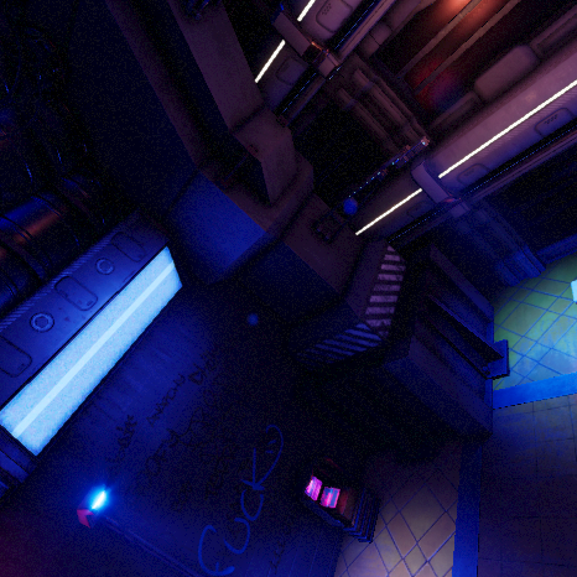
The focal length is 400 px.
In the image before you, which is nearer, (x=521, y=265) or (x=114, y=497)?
(x=114, y=497)

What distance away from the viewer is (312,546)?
31.0 ft

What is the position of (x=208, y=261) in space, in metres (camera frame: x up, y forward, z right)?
(0.64, 9.28, -1.86)

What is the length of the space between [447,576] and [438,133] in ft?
31.0

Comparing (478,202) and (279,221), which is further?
(478,202)

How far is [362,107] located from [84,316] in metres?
7.90

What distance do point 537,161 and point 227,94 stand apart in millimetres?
6858

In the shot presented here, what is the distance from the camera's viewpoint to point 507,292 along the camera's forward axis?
11329 millimetres

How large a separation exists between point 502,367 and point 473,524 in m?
3.57

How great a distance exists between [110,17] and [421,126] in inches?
274

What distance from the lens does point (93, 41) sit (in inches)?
258

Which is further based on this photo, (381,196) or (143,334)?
(381,196)

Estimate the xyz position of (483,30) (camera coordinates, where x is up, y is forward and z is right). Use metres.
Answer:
(5.48, 8.08, 4.13)

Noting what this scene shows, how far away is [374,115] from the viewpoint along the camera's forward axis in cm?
985

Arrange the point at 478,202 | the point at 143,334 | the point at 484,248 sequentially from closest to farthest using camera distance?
the point at 143,334, the point at 478,202, the point at 484,248

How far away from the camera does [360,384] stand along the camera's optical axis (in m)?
9.42

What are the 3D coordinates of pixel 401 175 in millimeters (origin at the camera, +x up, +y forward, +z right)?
(2964, 10133, 2952)

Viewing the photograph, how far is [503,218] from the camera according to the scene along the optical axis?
34.1 feet

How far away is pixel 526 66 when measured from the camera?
797 cm

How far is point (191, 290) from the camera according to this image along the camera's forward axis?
10186 mm

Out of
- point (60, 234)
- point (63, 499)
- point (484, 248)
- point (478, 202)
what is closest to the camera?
point (63, 499)

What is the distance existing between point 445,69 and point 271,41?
159 inches

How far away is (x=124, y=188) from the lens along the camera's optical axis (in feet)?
28.5
